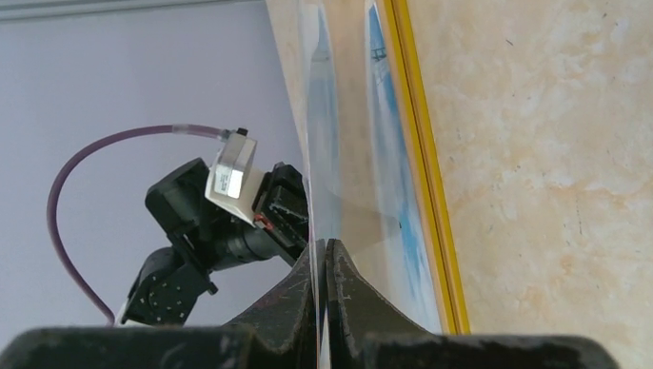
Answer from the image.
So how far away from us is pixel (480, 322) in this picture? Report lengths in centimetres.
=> 37.5
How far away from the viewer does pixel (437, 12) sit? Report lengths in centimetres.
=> 33.4
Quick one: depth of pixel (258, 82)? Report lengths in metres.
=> 0.858
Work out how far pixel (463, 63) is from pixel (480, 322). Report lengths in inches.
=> 9.2
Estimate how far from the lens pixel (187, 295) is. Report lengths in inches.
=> 16.6
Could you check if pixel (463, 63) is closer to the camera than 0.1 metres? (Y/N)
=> N
